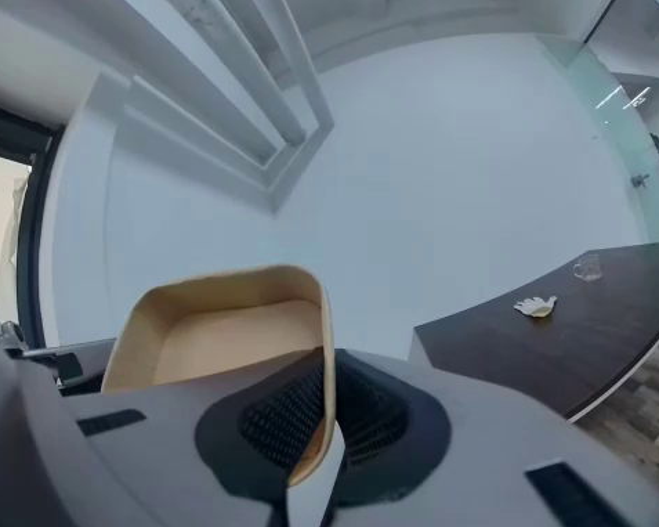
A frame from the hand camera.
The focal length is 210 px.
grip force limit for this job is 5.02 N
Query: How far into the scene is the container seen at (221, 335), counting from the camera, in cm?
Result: 14.7 cm
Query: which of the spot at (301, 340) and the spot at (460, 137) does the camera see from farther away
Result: the spot at (460, 137)
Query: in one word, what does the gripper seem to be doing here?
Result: holding
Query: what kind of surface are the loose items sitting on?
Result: they're on a dark tabletop with a curved edge.
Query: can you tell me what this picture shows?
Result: a gripper holds an open tan tray in a white-walled room, with a clear glass mug and a small white object on a dark table off to the right.
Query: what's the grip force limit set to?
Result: 5.02 N
